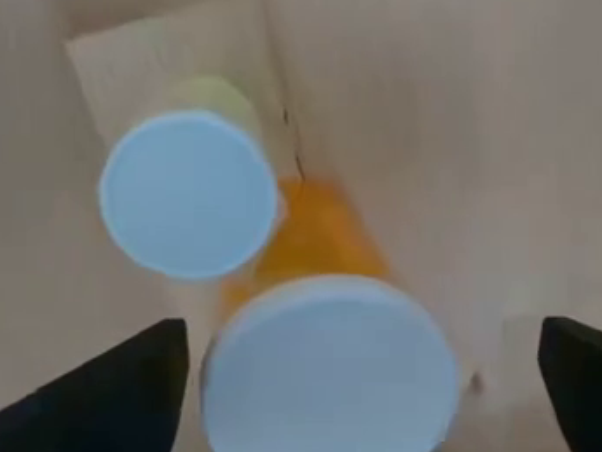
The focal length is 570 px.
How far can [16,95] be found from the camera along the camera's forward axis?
132mm

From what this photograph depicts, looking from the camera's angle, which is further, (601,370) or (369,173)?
(369,173)

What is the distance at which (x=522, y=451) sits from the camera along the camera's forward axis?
19.2 centimetres

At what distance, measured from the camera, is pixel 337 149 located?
14.5cm

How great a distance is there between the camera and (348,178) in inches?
5.83

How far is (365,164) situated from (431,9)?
4.0cm

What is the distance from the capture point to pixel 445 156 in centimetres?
14.9

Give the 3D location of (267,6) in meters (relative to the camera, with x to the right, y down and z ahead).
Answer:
(-0.008, -0.050, 0.131)

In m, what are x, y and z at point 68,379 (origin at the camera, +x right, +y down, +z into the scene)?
(-0.033, 0.022, 0.079)

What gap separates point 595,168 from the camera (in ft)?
0.51

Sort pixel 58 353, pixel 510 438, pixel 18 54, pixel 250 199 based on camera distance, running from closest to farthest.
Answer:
pixel 250 199 → pixel 18 54 → pixel 58 353 → pixel 510 438

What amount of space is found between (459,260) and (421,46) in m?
0.06

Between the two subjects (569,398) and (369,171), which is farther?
(369,171)

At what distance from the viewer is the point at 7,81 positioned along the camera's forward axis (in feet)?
0.43

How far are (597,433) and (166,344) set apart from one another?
7.3cm

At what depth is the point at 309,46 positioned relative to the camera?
0.14 meters

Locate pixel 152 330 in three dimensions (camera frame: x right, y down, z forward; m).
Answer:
(-0.026, 0.018, 0.099)

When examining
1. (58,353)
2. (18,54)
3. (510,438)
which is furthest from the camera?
(510,438)

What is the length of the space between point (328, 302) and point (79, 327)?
98 millimetres

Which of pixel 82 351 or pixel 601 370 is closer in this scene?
pixel 601 370

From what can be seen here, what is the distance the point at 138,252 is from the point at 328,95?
0.239ft

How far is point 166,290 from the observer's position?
6.12 inches

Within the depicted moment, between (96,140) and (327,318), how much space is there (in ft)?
0.27
